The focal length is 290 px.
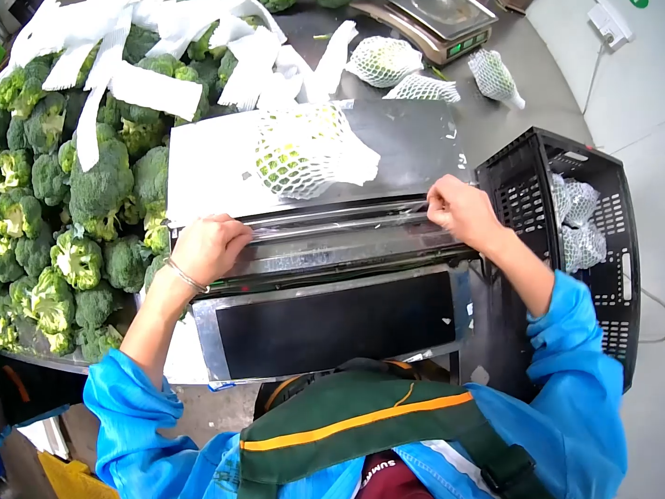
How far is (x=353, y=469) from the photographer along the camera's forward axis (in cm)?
17.0

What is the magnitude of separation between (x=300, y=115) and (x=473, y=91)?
2.112ft

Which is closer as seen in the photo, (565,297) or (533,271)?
(565,297)

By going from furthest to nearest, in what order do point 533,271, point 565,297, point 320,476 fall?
point 533,271 → point 565,297 → point 320,476

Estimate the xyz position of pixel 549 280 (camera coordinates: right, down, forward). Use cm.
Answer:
(27.1, 3.9, 28.3)

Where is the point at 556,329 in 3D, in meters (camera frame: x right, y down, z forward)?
(0.257, 0.092, 0.247)

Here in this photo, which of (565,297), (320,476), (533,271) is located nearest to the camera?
(320,476)

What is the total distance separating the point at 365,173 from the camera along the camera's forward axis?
0.32 metres

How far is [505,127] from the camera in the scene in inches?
28.42

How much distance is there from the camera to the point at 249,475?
0.17m

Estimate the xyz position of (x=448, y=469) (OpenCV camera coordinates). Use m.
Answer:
(0.086, 0.163, 0.154)

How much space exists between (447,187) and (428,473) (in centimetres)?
32.2

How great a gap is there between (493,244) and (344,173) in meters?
0.20

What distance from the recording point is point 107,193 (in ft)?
1.13

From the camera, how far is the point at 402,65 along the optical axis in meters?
0.55

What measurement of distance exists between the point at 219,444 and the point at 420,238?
0.41 m

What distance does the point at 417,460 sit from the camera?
0.546 feet

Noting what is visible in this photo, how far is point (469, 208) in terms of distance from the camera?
32.2cm

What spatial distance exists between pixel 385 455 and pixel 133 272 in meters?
0.54

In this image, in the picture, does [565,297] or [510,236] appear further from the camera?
[510,236]

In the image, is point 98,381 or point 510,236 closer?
point 98,381

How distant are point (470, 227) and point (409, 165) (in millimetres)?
152

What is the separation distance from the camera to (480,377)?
557 mm
